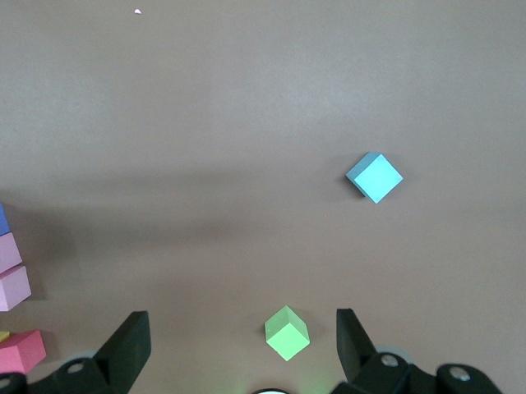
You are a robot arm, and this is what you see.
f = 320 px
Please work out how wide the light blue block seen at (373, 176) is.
~63 mm
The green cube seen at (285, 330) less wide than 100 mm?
yes
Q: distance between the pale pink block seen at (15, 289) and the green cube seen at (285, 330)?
~509 mm
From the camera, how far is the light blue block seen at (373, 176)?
~523 mm
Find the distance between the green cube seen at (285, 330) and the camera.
~586 mm
